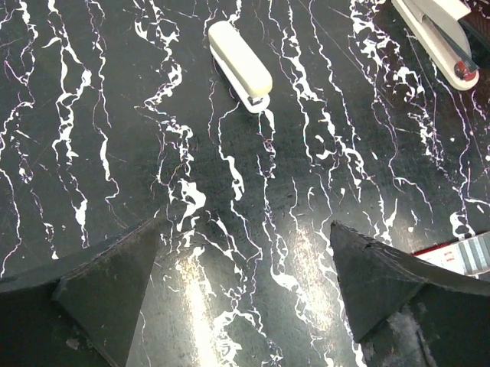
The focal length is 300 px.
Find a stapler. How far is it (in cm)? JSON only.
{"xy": [246, 72], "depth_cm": 31.0}
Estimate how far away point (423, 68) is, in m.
0.377
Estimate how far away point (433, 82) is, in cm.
37.4
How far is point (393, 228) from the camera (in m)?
0.345
